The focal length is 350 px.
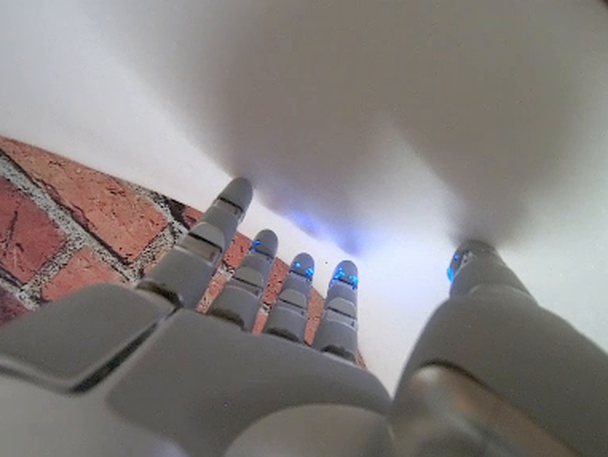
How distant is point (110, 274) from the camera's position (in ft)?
1.16

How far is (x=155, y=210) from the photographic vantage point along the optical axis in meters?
0.37

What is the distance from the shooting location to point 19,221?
33.1 centimetres

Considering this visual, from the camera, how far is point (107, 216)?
0.36m

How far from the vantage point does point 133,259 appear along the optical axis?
0.36 m

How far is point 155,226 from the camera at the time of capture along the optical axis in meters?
0.37
